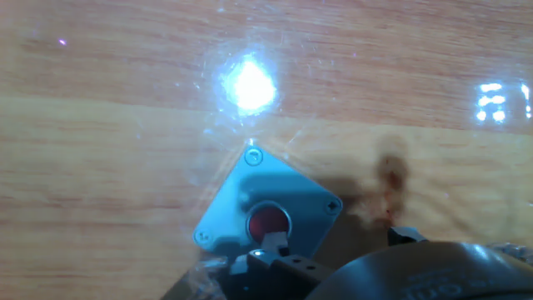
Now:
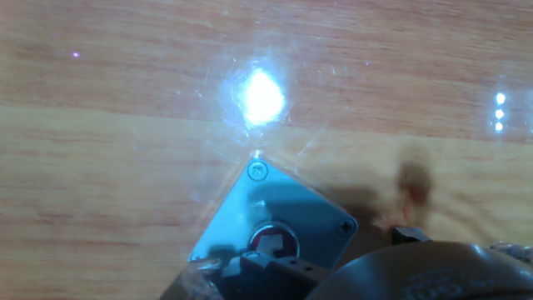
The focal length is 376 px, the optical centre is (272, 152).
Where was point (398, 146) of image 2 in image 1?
[380, 134]
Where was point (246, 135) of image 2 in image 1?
[241, 124]
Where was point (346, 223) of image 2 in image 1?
[332, 203]
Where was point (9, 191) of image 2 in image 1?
[19, 176]
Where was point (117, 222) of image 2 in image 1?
[122, 204]
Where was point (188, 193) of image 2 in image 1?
[188, 178]
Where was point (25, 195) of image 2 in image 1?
[35, 180]
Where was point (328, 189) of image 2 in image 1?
[316, 174]
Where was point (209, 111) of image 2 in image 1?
[206, 102]
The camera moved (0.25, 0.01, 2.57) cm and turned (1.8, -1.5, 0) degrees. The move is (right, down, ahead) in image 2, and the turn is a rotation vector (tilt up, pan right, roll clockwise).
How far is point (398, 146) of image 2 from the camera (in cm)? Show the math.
In image 1: (380, 134)
Lens distortion: small
Corrected for the turn = (380, 134) rotated by (-1.8, 1.5, 0) degrees = (391, 146)
Parallax in x = 391 - 398 = -7 px, too small to triangulate
Depth ≈ 30.2 cm
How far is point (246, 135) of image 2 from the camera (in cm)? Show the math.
In image 1: (241, 124)
Lens distortion: small
Corrected for the turn = (241, 124) rotated by (-1.8, 1.5, 0) degrees = (251, 136)
Parallax in x = 251 - 246 = 5 px, too small to triangulate
Depth ≈ 29.8 cm
